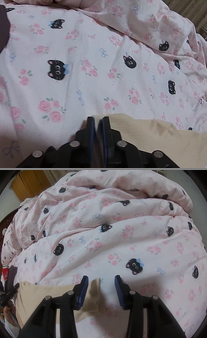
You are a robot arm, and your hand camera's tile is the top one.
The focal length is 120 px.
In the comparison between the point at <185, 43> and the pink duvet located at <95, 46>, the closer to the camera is the pink duvet located at <95, 46>.
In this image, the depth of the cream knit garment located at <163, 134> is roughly 0.150m.
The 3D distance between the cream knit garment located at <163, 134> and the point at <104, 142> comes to 0.118m.
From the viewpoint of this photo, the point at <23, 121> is 0.089m away.
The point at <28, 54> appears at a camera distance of 0.140m.
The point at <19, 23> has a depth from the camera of 0.163m.
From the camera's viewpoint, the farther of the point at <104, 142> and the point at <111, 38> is the point at <111, 38>.
